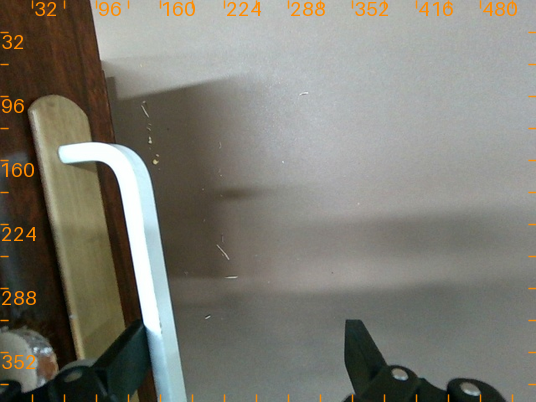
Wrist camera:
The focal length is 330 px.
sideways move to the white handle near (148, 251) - 0.039m left
